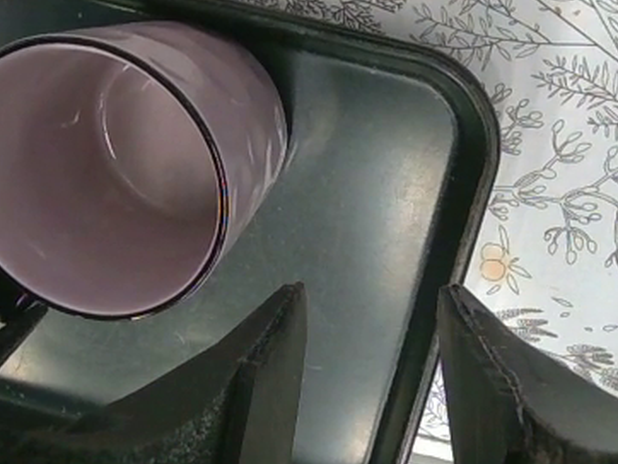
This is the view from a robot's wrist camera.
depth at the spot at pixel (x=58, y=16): 27.5 cm
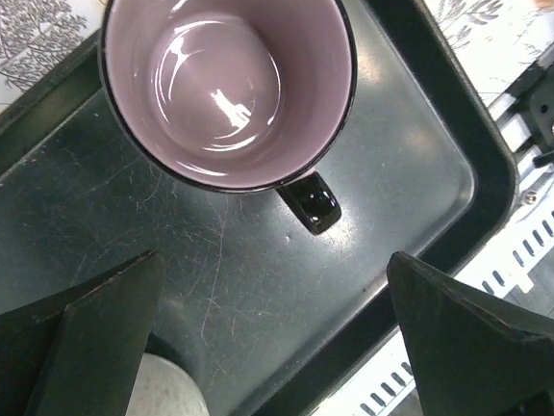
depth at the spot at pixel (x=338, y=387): 24.0 cm
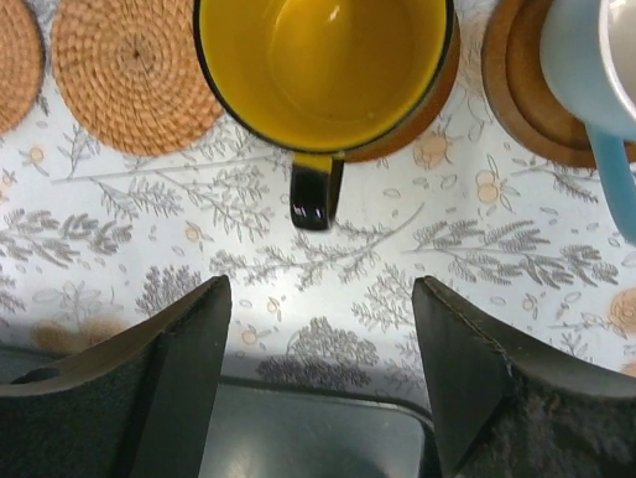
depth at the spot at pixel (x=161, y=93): 26.4 cm
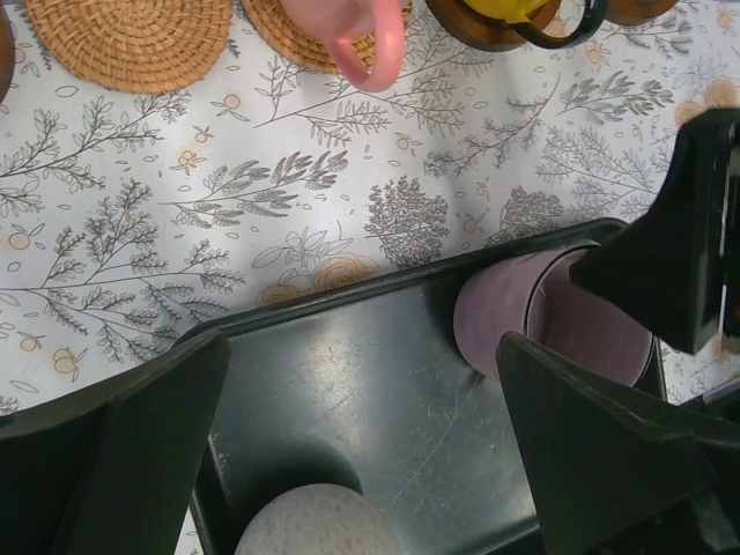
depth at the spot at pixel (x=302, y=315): 27.4 cm
